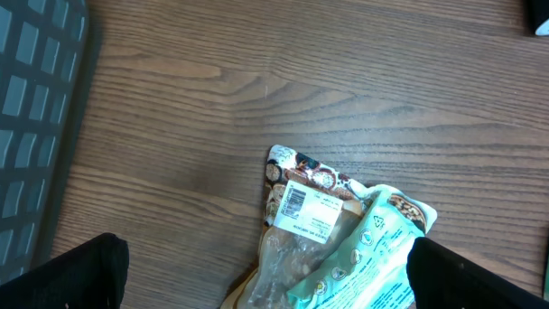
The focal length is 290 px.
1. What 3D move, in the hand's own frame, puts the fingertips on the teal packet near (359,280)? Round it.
0.07 m to the right, 0.12 m down, 0.08 m forward
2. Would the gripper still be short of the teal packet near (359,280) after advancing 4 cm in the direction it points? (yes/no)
yes
